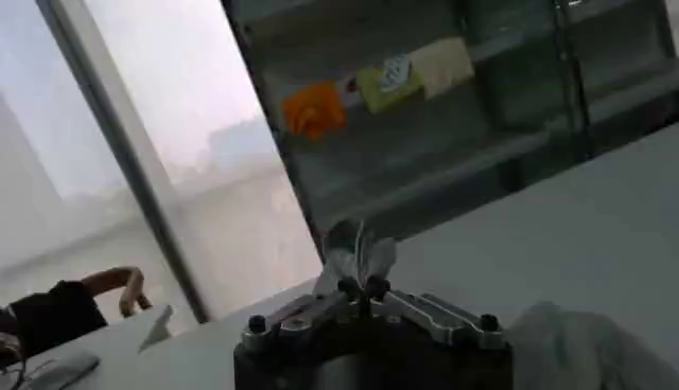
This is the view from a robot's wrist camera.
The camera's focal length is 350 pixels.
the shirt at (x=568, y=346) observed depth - 302 mm.
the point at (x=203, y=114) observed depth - 1615 mm.
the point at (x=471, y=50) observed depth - 1182 mm.
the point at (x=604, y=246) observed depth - 432 mm.
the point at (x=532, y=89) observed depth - 1338 mm.
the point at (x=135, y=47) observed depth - 1541 mm.
